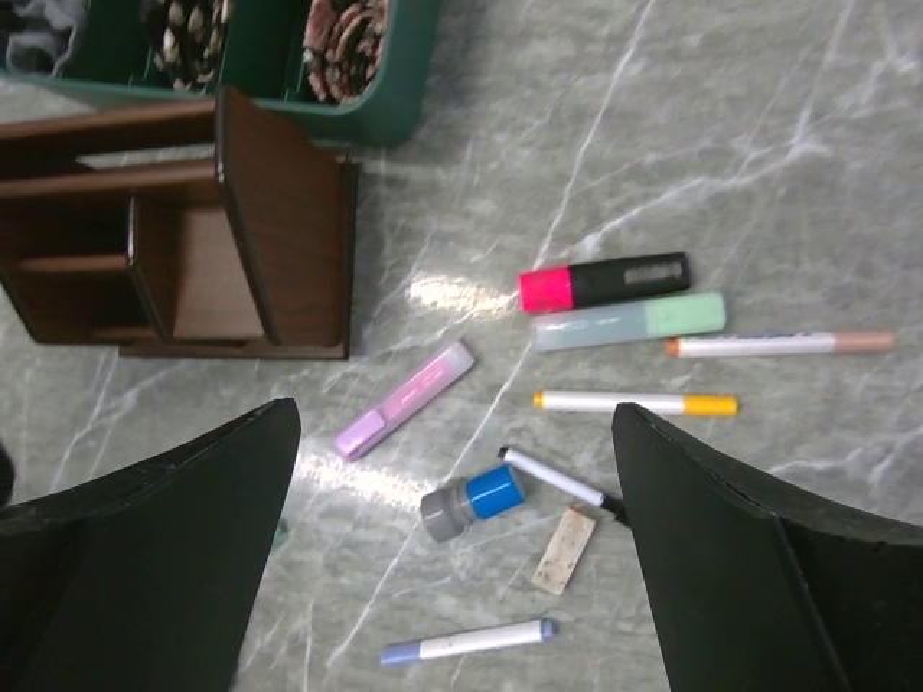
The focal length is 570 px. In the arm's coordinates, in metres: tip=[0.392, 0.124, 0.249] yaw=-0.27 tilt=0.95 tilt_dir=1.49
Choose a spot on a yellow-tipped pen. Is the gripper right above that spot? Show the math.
Yellow-tipped pen: pixel (592, 402)
Where the gripper would land: (558, 389)
Offset right in the image ≈ 0.021 m
Offset up in the image ≈ -0.009 m
Image right, in the arm's axes = (cos(yaw), sin(yaw)) = (cos(-0.27), sin(-0.27)) = (0.964, -0.267)
Image up, in the arm's axes = (-sin(yaw), cos(yaw)) = (0.267, 0.964)
Move = offset right × image right + offset up × image up = 0.021 × (0.964, -0.267) + (-0.009) × (0.267, 0.964) = (0.018, -0.014) m
Goal = tip + move = (0.392, 0.124) + (0.018, -0.014) = (0.410, 0.110) m
Length of the move = √(0.018² + (-0.014)²) = 0.023 m
Lined up (within 0.02 m)? 0.023 ≥ 0.02, so no
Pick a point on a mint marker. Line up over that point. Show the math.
Mint marker: pixel (630, 322)
Where the gripper would land: (558, 389)
Offset right in the image ≈ 0.046 m
Offset up in the image ≈ 0.042 m
Image right, in the arm's axes = (cos(yaw), sin(yaw)) = (cos(-0.27), sin(-0.27)) = (0.964, -0.267)
Image up, in the arm's axes = (-sin(yaw), cos(yaw)) = (0.267, 0.964)
Move = offset right × image right + offset up × image up = 0.046 × (0.964, -0.267) + 0.042 × (0.267, 0.964) = (0.056, 0.028) m
Goal = tip + move = (0.392, 0.124) + (0.056, 0.028) = (0.448, 0.152) m
Length of the move = √(0.056² + 0.028²) = 0.063 m
Already lined up (within 0.02 m)? 0.063 ≥ 0.02, so no
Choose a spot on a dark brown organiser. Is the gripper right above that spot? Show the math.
Dark brown organiser: pixel (189, 232)
Where the gripper would land: (558, 389)
Offset right in the image ≈ -0.212 m
Offset up in the image ≈ 0.096 m
Image right, in the arm's axes = (cos(yaw), sin(yaw)) = (cos(-0.27), sin(-0.27)) = (0.964, -0.267)
Image up, in the arm's axes = (-sin(yaw), cos(yaw)) = (0.267, 0.964)
Move = offset right × image right + offset up × image up = -0.212 × (0.964, -0.267) + 0.096 × (0.267, 0.964) = (-0.179, 0.149) m
Goal = tip + move = (0.392, 0.124) + (-0.179, 0.149) = (0.213, 0.273) m
Length of the move = √((-0.179)² + 0.149²) = 0.233 m
Lined up (within 0.02 m)? 0.233 ≥ 0.02, so no
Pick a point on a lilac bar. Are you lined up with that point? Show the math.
Lilac bar: pixel (405, 400)
Where the gripper would land: (558, 389)
Offset right in the image ≈ -0.102 m
Offset up in the image ≈ -0.007 m
Image right, in the arm's axes = (cos(yaw), sin(yaw)) = (cos(-0.27), sin(-0.27)) = (0.964, -0.267)
Image up, in the arm's axes = (-sin(yaw), cos(yaw)) = (0.267, 0.964)
Move = offset right × image right + offset up × image up = -0.102 × (0.964, -0.267) + (-0.007) × (0.267, 0.964) = (-0.100, 0.020) m
Goal = tip + move = (0.392, 0.124) + (-0.100, 0.020) = (0.292, 0.144) m
Length of the move = √((-0.100)² + 0.020²) = 0.102 m
Lined up (within 0.02 m)? 0.102 ≥ 0.02, so no
